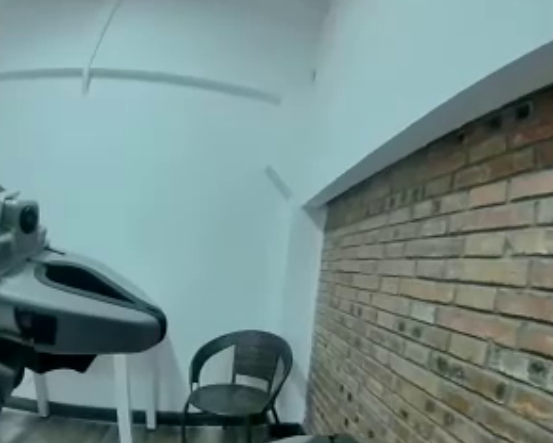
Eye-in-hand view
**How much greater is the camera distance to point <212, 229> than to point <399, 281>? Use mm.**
890

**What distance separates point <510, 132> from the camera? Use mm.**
505

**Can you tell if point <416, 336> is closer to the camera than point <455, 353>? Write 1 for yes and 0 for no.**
0

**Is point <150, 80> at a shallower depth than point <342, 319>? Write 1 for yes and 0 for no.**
0

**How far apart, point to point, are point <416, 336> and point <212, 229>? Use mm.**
1311

